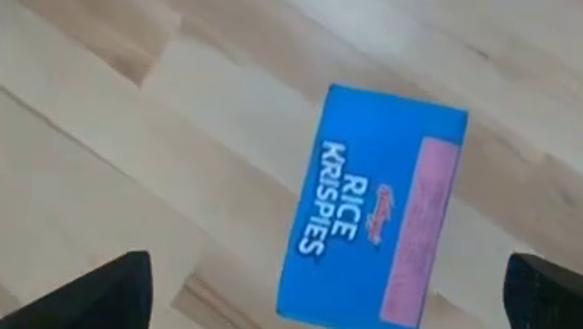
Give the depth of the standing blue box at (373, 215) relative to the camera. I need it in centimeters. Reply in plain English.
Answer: The distance from the camera to the standing blue box at (373, 215) comes out to 15.5 centimeters.
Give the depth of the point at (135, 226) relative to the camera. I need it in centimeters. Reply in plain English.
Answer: The distance from the camera to the point at (135, 226) comes out to 29.5 centimeters.
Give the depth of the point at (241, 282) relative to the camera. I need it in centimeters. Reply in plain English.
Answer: The distance from the camera to the point at (241, 282) comes out to 28.6 centimeters.
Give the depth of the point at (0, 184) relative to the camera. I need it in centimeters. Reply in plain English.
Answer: The distance from the camera to the point at (0, 184) comes out to 30.7 centimeters.
